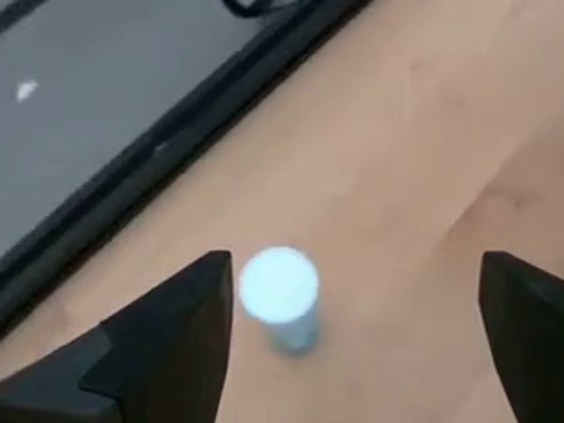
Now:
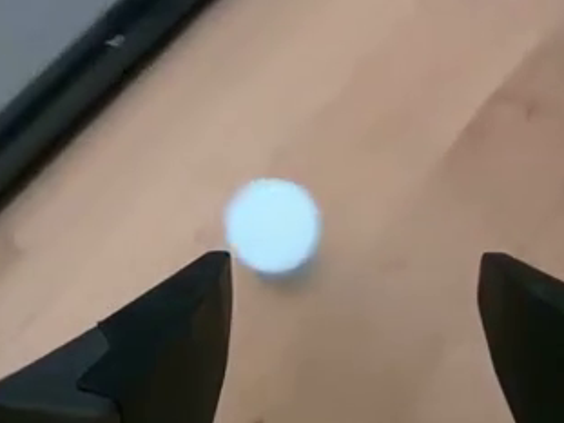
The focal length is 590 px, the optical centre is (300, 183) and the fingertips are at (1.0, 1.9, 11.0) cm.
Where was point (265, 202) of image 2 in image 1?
[274, 264]
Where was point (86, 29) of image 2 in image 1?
[136, 139]
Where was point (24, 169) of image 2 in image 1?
[79, 252]
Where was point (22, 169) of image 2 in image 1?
[78, 251]
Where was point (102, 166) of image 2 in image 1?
[143, 250]
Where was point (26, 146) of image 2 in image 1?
[82, 231]
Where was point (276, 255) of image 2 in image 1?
[280, 312]
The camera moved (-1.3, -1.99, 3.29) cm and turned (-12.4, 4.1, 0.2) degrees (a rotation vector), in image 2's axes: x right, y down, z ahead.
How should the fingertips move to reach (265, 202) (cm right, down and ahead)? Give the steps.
Match in image 1: (274, 264)
Lens distortion: small
With the camera's turn undone = (274, 264) rotated by (12.4, -4.1, -0.2) degrees = (232, 136)
Parallax in y = 136 - 202 = -66 px
Pixels from centre = 136 - 183 = -47 px
Depth = (focal length × move down - pixels from centre × move ahead) / parallax = (590 × (-1.99) - (-47) × 3.29) / (-66) = (-1174.1 - (-154.63)) / (-66) = -1019.47 / (-66) = 15.4 cm
Right of the camera = (x - centre x) × depth / focal length = (265 - 300) × 15.4 / 590 = -0.9 cm
Down from the camera = (y - centre y) × depth / focal length = (202 - 183) × 15.4 / 590 = 0.5 cm
From the fingertips = (right, down, depth) - fingertips = (-0.9, 0.5, 15.4) - (1.0, 1.9, 11.0) = (-1.9, -1.4, 4.4) cm
If I closed now, would that point be between the fingertips? no
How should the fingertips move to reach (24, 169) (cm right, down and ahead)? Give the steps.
Match in image 1: (79, 252)
Lens distortion: small
With the camera's turn undone = (79, 252) rotated by (12.4, -4.1, -0.2) degrees = (30, 125)
Parallax in y = 125 - 169 = -44 px
Pixels from centre = 125 - 183 = -58 px
Depth = (focal length × move down - pixels from centre × move ahead) / parallax = (590 × (-1.99) - (-58) × 3.29) / (-44) = (-1174.1 - (-190.82)) / (-44) = -983.28 / (-44) = 22.3 cm
Right of the camera = (x - centre x) × depth / focal length = (24 - 300) × 22.3 / 590 = -10.4 cm
Down from the camera = (y - centre y) × depth / focal length = (169 - 183) × 22.3 / 590 = -0.5 cm
From the fingertips = (right, down, depth) - fingertips = (-10.4, -0.5, 22.3) - (1.0, 1.9, 11.0) = (-11.4, -2.4, 11.3) cm
If I closed now, would that point be between the fingertips? no
